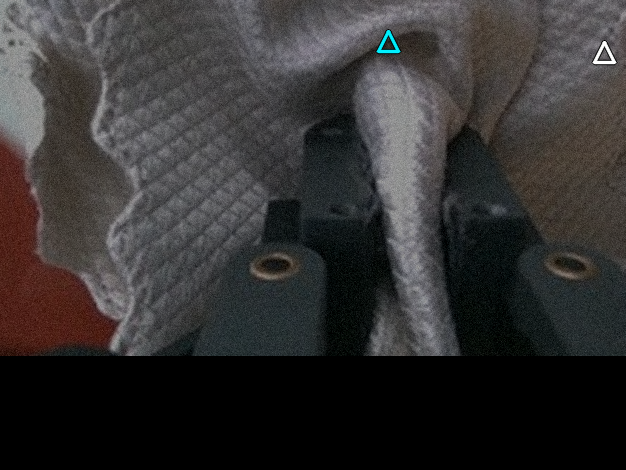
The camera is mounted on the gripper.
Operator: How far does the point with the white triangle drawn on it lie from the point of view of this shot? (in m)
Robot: 0.097
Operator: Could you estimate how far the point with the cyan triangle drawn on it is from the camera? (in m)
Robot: 0.090
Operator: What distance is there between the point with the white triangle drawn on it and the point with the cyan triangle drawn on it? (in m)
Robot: 0.037
